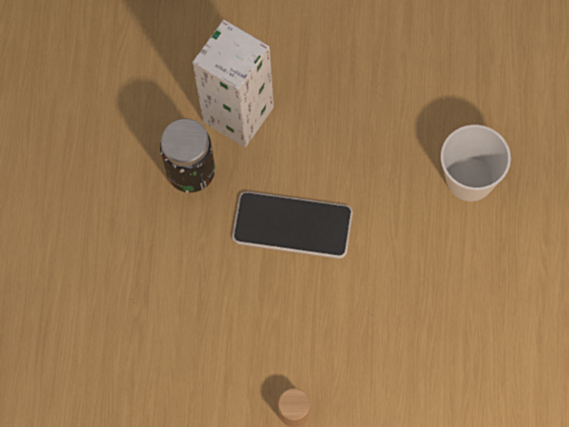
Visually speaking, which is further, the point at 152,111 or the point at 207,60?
the point at 152,111

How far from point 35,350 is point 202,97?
39.2 cm

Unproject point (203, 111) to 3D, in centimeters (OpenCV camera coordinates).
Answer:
(-10.8, -13.5, 217.3)

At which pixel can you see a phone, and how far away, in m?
(292, 224), 2.155 m

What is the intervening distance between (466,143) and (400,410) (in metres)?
0.361

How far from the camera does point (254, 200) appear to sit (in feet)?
7.109

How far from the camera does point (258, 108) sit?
2.147m

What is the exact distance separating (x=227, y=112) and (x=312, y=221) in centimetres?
18.4

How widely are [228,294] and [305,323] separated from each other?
0.107m

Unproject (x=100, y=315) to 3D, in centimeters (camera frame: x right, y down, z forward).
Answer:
(-24.0, 13.2, 212.8)

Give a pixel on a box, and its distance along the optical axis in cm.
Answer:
(234, 83), 201.6 cm

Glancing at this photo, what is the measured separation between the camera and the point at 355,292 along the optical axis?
2132 mm

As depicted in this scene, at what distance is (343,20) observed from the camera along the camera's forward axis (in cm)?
225.9

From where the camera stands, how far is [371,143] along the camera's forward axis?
2199 millimetres

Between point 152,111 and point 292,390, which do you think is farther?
point 152,111

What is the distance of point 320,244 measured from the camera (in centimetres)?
214.5

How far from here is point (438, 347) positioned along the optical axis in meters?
2.105

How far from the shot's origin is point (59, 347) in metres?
2.115

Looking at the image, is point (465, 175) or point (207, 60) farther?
point (465, 175)
